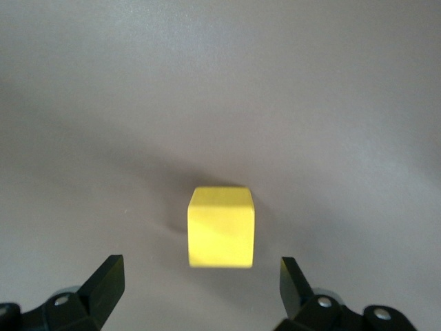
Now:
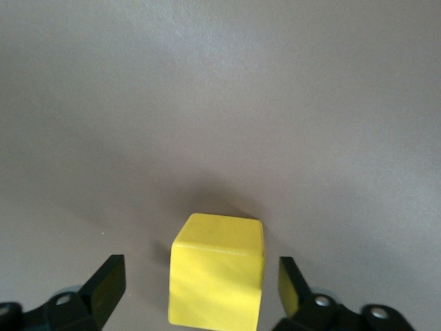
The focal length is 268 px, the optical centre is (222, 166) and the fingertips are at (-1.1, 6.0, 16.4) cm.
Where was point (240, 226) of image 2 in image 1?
[234, 192]
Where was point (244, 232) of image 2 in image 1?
[238, 197]
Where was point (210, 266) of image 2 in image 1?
[216, 221]
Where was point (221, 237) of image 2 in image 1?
[221, 201]
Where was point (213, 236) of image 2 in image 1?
[216, 201]
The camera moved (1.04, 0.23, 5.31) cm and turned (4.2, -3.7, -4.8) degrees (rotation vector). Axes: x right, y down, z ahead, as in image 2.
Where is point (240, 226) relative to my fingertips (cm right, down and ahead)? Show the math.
In image 1: (234, 192)
Lens distortion: small, but the shift is too small to rely on once the turn is undone
Estimated depth ≈ 16.5 cm
Right of the camera = (x − centre x) × depth ÷ focal length = (240 − 222) × 16.5 ÷ 268 = 1.1 cm
Down from the camera = (y − centre y) × depth ÷ focal length = (226 − 166) × 16.5 ÷ 268 = 3.7 cm
Offset = (right, down, depth) − fingertips = (1.1, 3.7, 16.5) − (-1.1, 6.0, 16.4) = (2.2, -2.3, 0.1) cm
Would closing now pinch that exact spot? no
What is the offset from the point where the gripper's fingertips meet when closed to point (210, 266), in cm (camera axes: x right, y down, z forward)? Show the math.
In image 1: (216, 221)
Lens distortion: small
Corrected for the turn = (216, 221) rotated by (-4.2, 3.7, 4.8) degrees = (228, 242)
Shift in y = 242 − 266 = -24 px
Pixels from centre = 242 − 166 = 76 px
Depth = (focal length × move down − pixels from centre × move ahead) ÷ shift = (268 × 0.23 − 76 × 5.31) ÷ (-24) = (61.64 − 403.56) ÷ (-24) = -341.92 ÷ (-24) = 14.2 cm
Right of the camera = (x − centre x) × depth ÷ focal length = (210 − 222) × 14.2 ÷ 268 = -0.6 cm
Down from the camera = (y − centre y) × depth ÷ focal length = (266 − 166) × 14.2 ÷ 268 = 5.3 cm
Offset = (right, down, depth) − fingertips = (-0.6, 5.3, 14.2) − (-1.1, 6.0, 16.4) = (0.5, -0.7, -2.2) cm
Would closing now pinch that exact spot? yes
